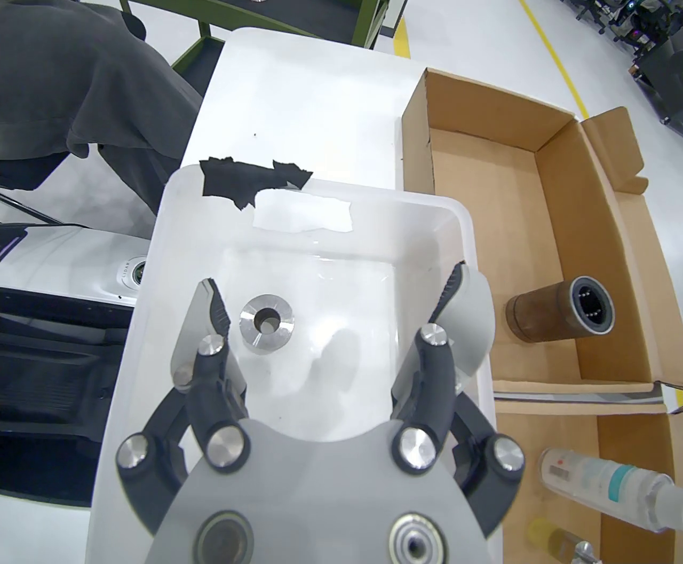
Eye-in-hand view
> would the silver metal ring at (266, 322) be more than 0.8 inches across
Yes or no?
yes
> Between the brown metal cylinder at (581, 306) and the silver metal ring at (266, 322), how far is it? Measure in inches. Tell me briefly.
Somewhere around 10.9 inches.
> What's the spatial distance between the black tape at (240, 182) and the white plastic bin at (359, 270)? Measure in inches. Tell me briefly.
I'd say 5.4 inches.
